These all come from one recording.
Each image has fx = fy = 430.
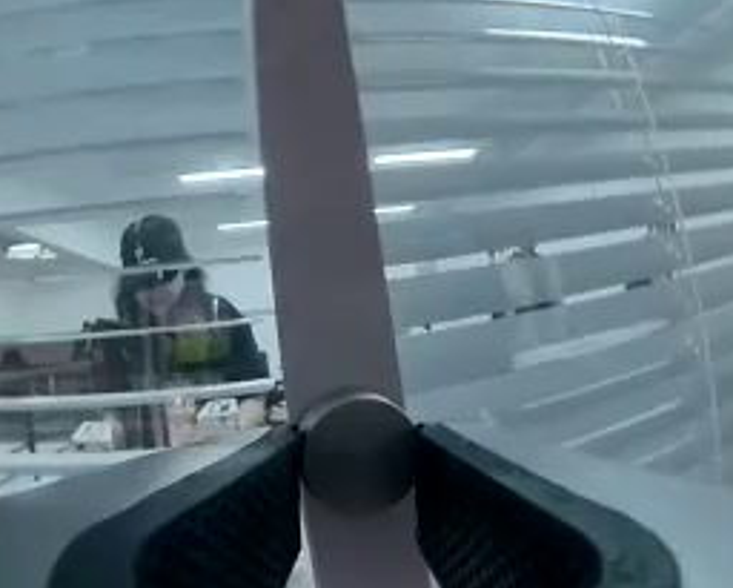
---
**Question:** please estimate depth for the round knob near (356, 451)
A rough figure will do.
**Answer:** 105 mm.

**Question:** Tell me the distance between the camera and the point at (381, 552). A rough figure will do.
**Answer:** Depth: 111 mm.

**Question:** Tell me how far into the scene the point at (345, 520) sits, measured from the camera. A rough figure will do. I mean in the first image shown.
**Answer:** 109 mm from the camera.

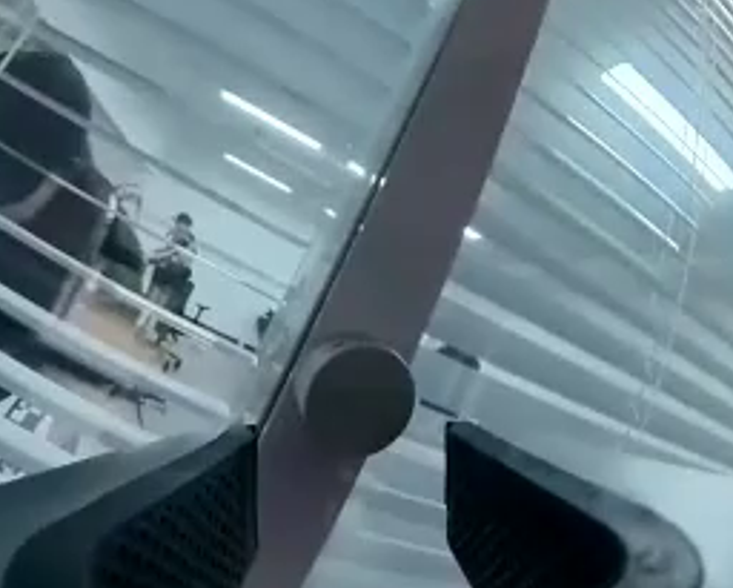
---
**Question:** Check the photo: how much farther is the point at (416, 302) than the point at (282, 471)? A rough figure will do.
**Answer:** 26 mm farther.

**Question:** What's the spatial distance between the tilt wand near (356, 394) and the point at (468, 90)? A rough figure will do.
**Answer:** Close to 105 mm.

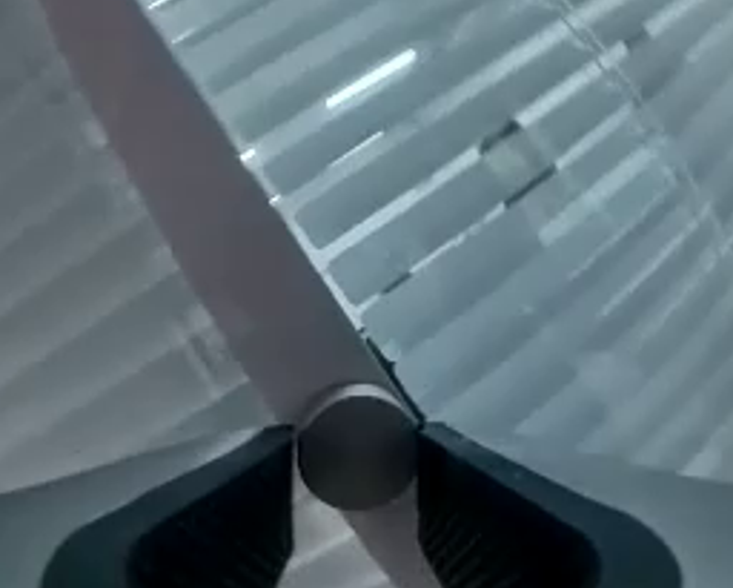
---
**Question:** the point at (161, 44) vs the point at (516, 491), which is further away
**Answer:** The point at (161, 44), it's more distant.

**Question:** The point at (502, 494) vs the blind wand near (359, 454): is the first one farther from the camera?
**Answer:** No

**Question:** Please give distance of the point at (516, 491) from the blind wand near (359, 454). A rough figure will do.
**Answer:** Roughly 40 mm in a straight line.

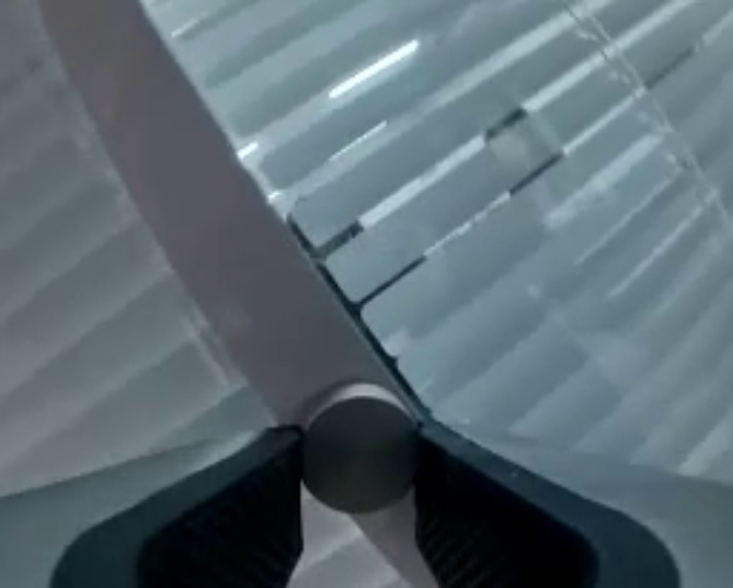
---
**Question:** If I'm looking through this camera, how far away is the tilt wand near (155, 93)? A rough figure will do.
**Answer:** 100 mm.

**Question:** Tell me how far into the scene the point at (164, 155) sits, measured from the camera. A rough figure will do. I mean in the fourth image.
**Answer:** It's 102 mm away.

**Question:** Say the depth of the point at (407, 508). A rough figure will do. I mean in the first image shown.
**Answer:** Approximately 110 mm.

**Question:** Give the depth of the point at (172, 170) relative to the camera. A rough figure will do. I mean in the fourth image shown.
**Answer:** The camera is 102 mm from the point at (172, 170).

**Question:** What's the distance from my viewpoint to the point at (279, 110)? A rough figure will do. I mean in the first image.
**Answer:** Depth: 110 mm.

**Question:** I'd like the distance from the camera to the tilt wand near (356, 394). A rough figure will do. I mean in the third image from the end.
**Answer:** The depth is 106 mm.

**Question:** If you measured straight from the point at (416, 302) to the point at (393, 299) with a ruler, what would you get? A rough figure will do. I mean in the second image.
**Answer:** Roughly 8 mm in a straight line.

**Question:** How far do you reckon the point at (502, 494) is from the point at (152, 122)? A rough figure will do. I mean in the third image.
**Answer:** Close to 118 mm.

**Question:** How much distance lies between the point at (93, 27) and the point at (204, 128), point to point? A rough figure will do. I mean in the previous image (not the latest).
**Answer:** About 50 mm, straight-line.

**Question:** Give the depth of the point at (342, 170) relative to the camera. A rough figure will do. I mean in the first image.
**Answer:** The point at (342, 170) sits about 111 mm away.

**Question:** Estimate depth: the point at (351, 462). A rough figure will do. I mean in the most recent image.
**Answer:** Roughly 106 mm from the viewpoint.

